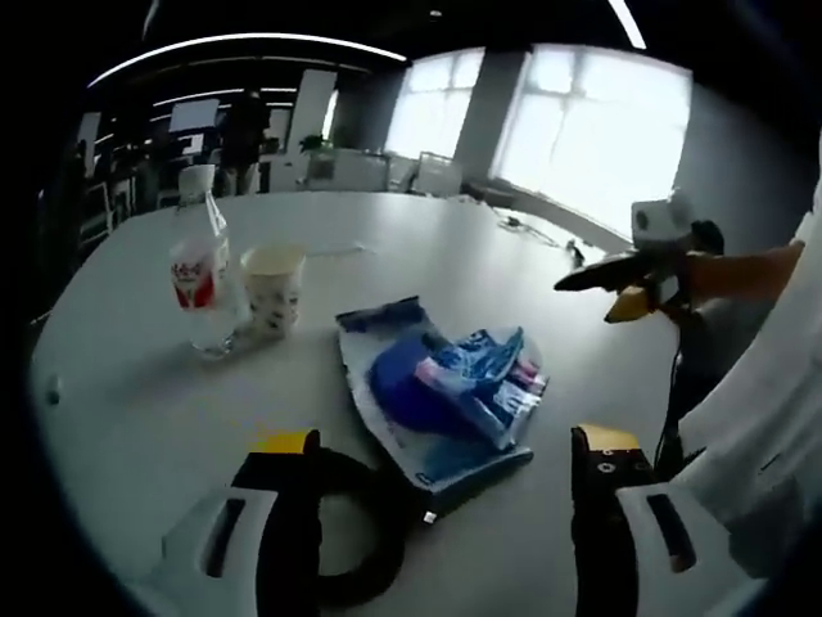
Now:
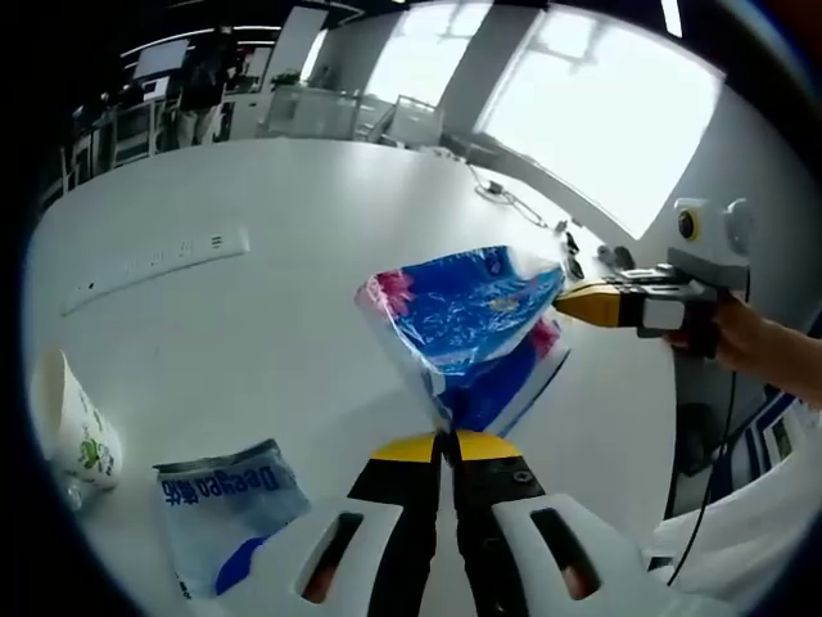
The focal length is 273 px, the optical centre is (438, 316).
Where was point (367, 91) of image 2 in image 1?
[387, 149]
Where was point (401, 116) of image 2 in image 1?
[425, 171]
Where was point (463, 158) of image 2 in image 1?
[483, 202]
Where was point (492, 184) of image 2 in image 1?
[510, 219]
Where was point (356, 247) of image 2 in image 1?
[428, 252]
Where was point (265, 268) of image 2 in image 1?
[379, 257]
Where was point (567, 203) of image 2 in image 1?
[579, 230]
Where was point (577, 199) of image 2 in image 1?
[587, 225]
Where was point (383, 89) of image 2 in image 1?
[401, 145]
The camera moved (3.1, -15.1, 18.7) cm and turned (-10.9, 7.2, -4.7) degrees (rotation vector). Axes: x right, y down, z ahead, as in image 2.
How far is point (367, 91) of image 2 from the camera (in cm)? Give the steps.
In image 1: (387, 149)
Lens distortion: too large to triangulate
Depth ≈ 289.1 cm
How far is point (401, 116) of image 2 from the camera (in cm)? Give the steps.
In image 1: (425, 171)
Lens distortion: too large to triangulate
Depth ≈ 147.2 cm
